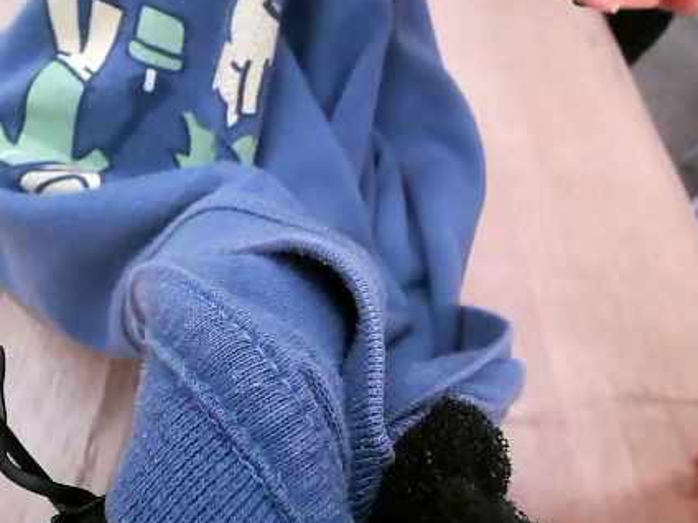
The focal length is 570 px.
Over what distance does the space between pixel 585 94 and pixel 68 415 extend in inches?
20.65

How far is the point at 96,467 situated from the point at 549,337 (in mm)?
292

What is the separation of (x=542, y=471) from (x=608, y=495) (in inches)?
1.72

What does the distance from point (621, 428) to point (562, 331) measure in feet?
0.236

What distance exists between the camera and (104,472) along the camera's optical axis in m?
0.304

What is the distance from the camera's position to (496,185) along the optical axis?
1.543ft

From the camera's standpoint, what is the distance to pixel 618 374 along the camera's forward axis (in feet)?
1.316

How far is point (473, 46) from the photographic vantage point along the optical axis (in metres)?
0.562

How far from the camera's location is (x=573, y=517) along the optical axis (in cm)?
34.3

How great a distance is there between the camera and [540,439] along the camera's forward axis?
363mm

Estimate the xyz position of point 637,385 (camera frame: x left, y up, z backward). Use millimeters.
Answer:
(-202, -87, -400)

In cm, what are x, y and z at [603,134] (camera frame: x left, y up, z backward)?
(-24.5, 12.3, -53.6)

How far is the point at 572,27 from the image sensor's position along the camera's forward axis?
624 millimetres

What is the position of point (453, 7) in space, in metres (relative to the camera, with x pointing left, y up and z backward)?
(-0.111, 0.273, -0.590)

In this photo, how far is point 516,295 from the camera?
41.6 cm

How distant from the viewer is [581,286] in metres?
0.434

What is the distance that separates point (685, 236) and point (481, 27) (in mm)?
290

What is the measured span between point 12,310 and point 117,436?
99 millimetres
